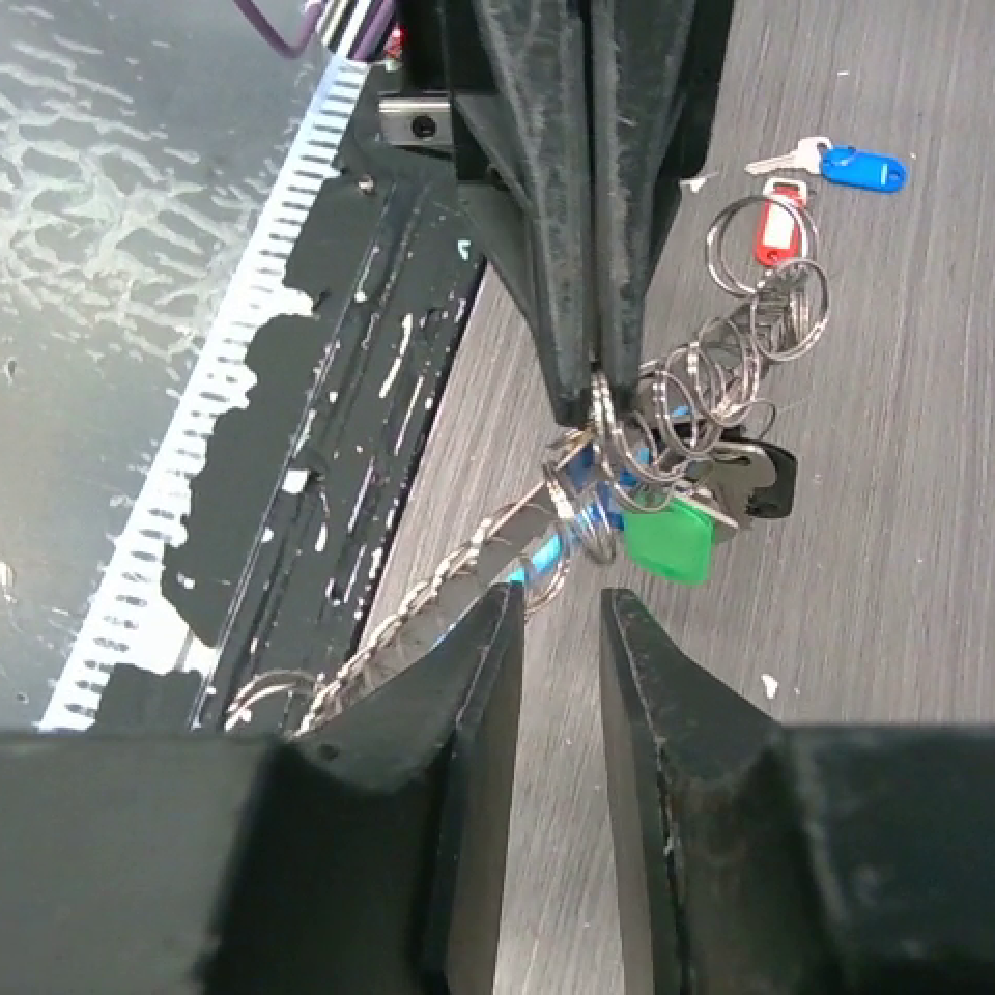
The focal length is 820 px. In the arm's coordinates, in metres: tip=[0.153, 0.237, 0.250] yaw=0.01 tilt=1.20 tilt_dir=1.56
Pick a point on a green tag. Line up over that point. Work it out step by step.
Green tag: at (670, 544)
Spot straight below the gripper: (541, 713)
Offset right in the image ≈ 0.027 m
Offset up in the image ≈ 0.021 m
Image right, in the arm's axes = (cos(yaw), sin(yaw)) = (cos(0.01), sin(0.01)) = (1.000, 0.010)
Image up, in the arm's axes = (-sin(yaw), cos(yaw)) = (-0.010, 1.000)
Move = offset right × image right + offset up × image up = 0.027 × (1.000, 0.010) + 0.021 × (-0.010, 1.000) = (0.027, 0.021) m
Goal = tip + move = (0.153, 0.237) + (0.027, 0.021) = (0.180, 0.258) m
Length of the move = √(0.027² + 0.021²) = 0.034 m
Lined up to begin with (within 0.02 m)? 0.034 ≥ 0.02, so no
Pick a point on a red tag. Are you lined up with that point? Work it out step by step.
Red tag: at (776, 226)
Spot straight below the gripper: (541, 713)
Offset right in the image ≈ 0.128 m
Offset up in the image ≈ 0.259 m
Image right, in the arm's axes = (cos(yaw), sin(yaw)) = (cos(0.01), sin(0.01)) = (1.000, 0.010)
Image up, in the arm's axes = (-sin(yaw), cos(yaw)) = (-0.010, 1.000)
Move = offset right × image right + offset up × image up = 0.128 × (1.000, 0.010) + 0.259 × (-0.010, 1.000) = (0.125, 0.260) m
Goal = tip + move = (0.153, 0.237) + (0.125, 0.260) = (0.278, 0.497) m
Length of the move = √(0.125² + 0.260²) = 0.288 m
Lined up (within 0.02 m)? 0.288 ≥ 0.02, so no
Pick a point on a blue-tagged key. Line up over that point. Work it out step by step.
Blue-tagged key: at (855, 164)
Spot straight below the gripper: (541, 713)
Offset right in the image ≈ 0.176 m
Offset up in the image ≈ 0.301 m
Image right, in the arm's axes = (cos(yaw), sin(yaw)) = (cos(0.01), sin(0.01)) = (1.000, 0.010)
Image up, in the arm's axes = (-sin(yaw), cos(yaw)) = (-0.010, 1.000)
Move = offset right × image right + offset up × image up = 0.176 × (1.000, 0.010) + 0.301 × (-0.010, 1.000) = (0.173, 0.303) m
Goal = tip + move = (0.153, 0.237) + (0.173, 0.303) = (0.326, 0.540) m
Length of the move = √(0.173² + 0.303²) = 0.349 m
Lined up to begin with (within 0.02 m)? 0.349 ≥ 0.02, so no
